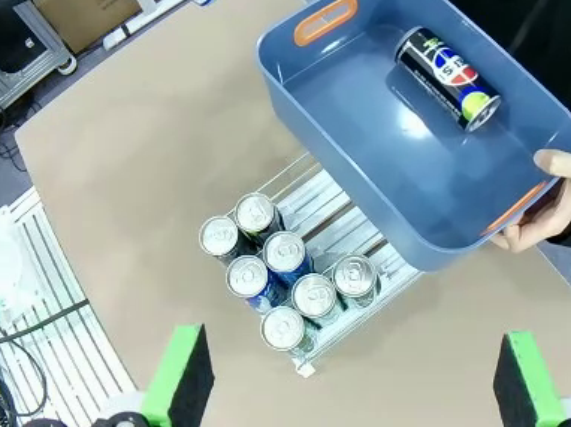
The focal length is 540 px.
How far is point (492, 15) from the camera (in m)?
0.621
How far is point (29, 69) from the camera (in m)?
1.865
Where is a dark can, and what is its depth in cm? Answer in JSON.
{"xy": [423, 53], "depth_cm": 53.1}
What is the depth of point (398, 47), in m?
0.544
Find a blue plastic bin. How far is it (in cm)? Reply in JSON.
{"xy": [440, 185], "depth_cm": 53.0}
